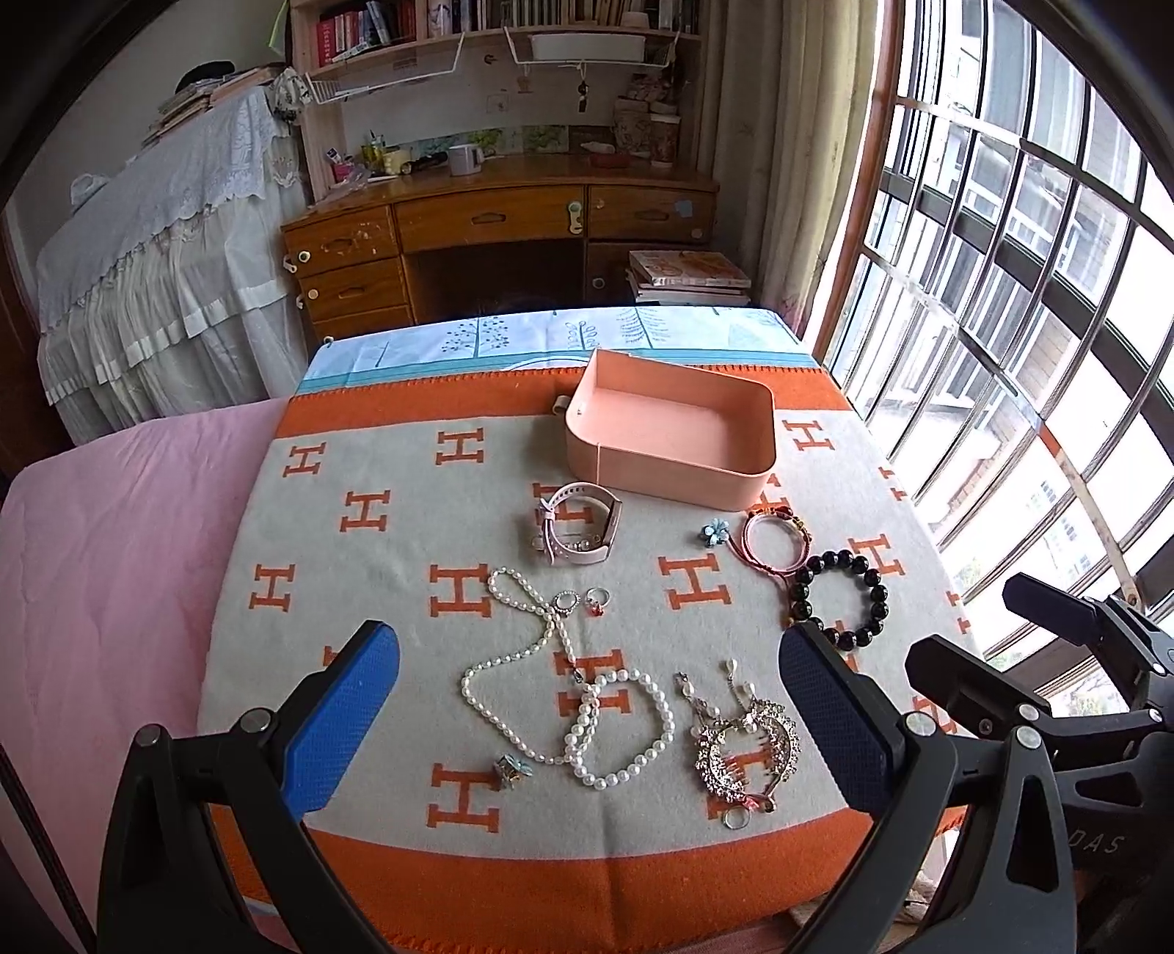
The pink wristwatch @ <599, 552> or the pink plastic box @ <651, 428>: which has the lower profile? The pink wristwatch.
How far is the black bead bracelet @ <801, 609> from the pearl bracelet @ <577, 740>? About 184 mm.
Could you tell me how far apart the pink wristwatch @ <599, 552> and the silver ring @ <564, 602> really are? About 43 mm.
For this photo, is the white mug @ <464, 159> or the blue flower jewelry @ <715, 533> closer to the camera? The blue flower jewelry.
